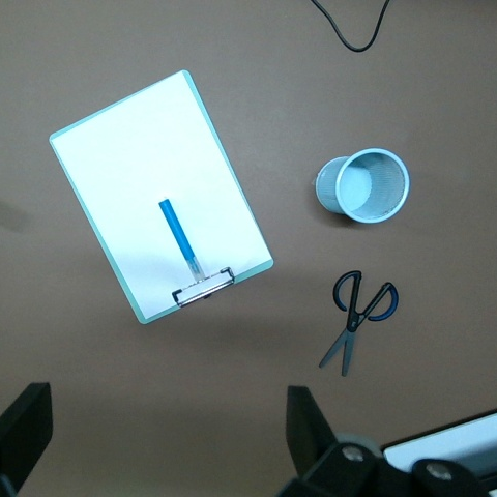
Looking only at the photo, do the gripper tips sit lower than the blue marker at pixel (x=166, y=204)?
yes
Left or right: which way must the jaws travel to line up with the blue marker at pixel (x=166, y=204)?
left
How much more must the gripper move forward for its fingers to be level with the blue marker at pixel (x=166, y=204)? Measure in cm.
42.4 cm
